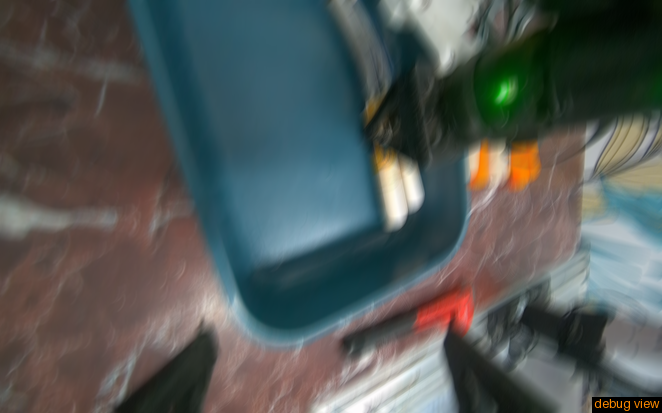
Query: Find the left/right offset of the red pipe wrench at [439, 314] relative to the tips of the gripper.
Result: 16 cm right
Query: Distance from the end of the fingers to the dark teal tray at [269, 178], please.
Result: 16 cm
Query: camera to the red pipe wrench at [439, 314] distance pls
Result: 33 cm
